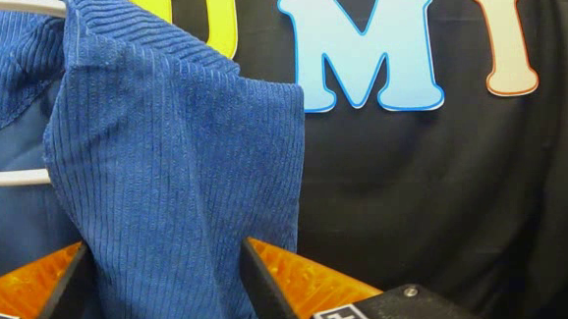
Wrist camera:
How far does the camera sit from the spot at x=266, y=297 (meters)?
0.118
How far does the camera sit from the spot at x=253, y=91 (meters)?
0.159
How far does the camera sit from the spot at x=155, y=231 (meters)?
0.127
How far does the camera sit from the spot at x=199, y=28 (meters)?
0.734
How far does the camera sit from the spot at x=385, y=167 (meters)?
0.750
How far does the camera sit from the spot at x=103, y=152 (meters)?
0.111
